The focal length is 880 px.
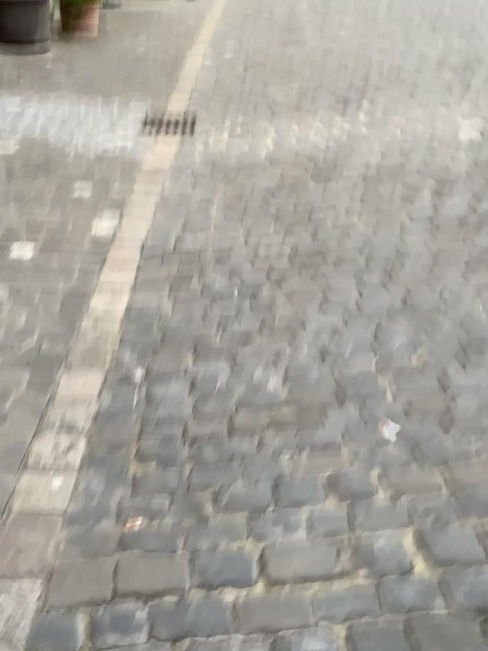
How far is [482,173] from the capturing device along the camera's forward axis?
4511mm

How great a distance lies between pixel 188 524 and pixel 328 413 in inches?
24.1

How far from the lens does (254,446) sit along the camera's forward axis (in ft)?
8.03

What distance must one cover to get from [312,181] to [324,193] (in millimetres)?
209

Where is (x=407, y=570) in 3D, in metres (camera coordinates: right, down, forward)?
(0.36, 0.55, 1.99)

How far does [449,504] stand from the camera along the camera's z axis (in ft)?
7.18

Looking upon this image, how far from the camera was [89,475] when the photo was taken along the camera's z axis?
2.36 meters

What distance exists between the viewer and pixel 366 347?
2917mm

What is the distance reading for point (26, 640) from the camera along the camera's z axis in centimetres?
184

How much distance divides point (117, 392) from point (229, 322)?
0.56 meters

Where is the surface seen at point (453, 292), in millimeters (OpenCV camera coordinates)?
(753, -116, 3253)

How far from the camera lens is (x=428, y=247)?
12.0ft

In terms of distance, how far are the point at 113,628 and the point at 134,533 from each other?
313 mm

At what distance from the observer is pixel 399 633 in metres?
1.83

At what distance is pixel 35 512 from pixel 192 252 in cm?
173

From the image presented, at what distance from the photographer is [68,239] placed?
12.7ft

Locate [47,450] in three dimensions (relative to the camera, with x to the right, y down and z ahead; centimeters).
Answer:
(-55, 35, 246)
